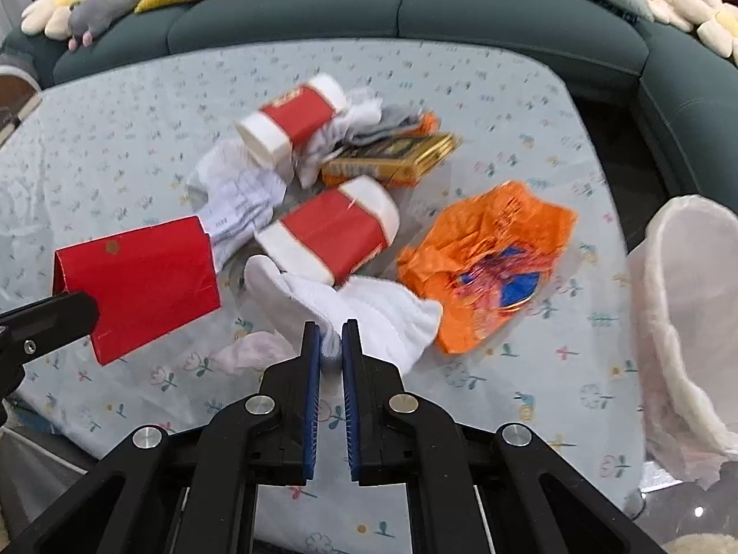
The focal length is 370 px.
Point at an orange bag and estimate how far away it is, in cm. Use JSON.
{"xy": [475, 234], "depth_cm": 24.7}
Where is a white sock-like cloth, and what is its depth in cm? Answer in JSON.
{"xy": [400, 325], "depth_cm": 15.9}
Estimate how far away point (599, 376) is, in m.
0.183
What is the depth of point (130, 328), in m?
0.156
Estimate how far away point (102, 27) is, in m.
0.986
